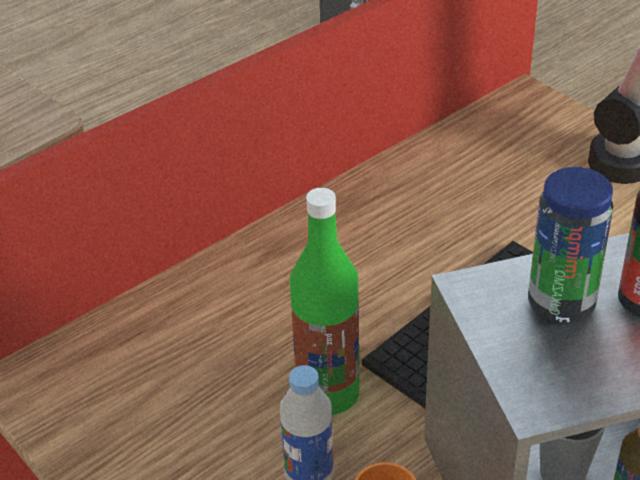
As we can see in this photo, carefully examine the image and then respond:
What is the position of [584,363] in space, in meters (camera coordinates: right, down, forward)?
(0.245, 0.114, 1.072)

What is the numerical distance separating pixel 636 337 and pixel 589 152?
25.70 inches

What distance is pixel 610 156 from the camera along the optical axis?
5.481ft

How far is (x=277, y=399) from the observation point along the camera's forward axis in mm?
1388

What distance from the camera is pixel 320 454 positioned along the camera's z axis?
1248 millimetres

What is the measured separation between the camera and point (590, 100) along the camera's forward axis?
3.144 metres

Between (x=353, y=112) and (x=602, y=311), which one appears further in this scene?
(x=353, y=112)

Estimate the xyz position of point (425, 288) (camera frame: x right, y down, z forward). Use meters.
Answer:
(0.139, 0.064, 1.525)

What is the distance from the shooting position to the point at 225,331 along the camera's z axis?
4.844 feet

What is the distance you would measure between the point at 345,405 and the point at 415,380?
90 mm

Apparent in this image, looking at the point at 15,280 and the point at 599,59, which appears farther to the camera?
the point at 599,59

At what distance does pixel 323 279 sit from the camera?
1237 mm

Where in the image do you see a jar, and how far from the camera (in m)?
(570, 243), 1.040 m

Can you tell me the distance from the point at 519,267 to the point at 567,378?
153 mm

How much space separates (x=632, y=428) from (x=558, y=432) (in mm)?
341

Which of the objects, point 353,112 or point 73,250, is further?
point 353,112

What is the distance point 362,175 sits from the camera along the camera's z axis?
1.711 m

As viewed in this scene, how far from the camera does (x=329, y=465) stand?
1.275 metres
